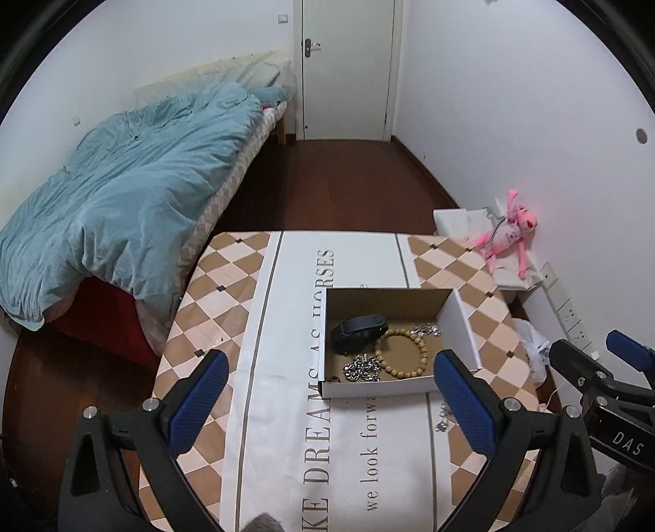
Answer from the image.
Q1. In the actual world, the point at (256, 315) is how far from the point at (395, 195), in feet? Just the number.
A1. 4.5

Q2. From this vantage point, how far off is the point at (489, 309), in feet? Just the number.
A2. 1.2

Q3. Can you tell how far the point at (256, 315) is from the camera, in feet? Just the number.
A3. 1.2

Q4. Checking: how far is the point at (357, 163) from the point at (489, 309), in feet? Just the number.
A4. 5.6

